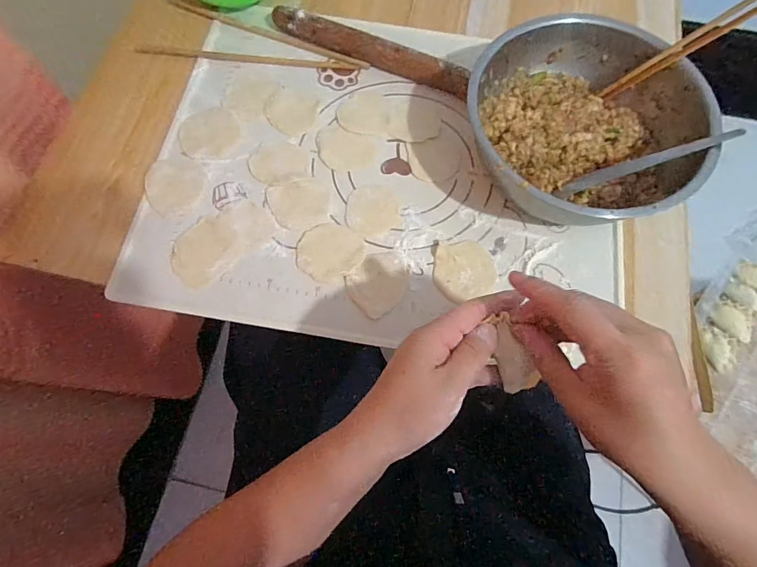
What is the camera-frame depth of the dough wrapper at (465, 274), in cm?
41.5
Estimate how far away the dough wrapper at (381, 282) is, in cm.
41.3
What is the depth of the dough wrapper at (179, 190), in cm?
43.9
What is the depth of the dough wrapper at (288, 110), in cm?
46.3
